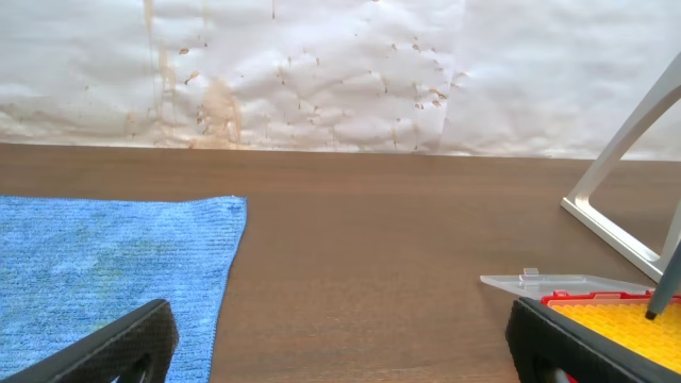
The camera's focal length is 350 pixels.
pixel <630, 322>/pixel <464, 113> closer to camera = pixel <630, 322>
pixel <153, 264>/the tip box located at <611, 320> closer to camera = tip box located at <611, 320>
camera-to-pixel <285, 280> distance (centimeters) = 34
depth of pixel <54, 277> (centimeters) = 32
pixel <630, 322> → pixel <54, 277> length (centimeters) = 50
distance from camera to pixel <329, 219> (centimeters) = 44
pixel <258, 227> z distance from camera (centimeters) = 42
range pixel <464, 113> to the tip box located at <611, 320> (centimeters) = 43
